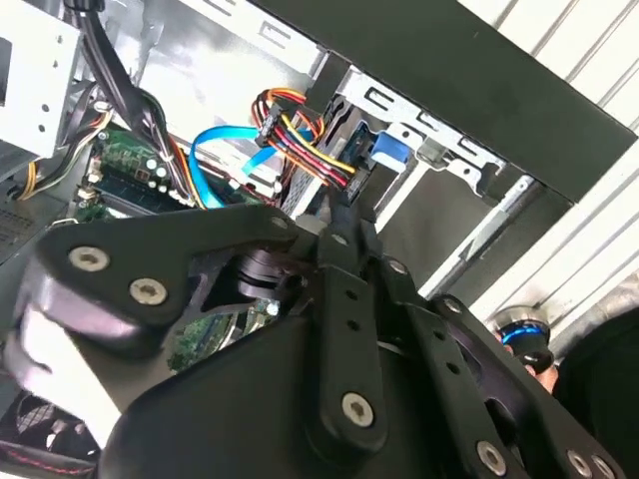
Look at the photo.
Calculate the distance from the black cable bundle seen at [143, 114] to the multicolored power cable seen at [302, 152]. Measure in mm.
123 mm.

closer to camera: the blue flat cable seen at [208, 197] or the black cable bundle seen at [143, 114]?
The blue flat cable.

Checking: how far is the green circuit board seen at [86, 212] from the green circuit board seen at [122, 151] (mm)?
72 mm.

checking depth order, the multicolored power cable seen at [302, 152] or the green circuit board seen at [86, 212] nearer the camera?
The multicolored power cable.

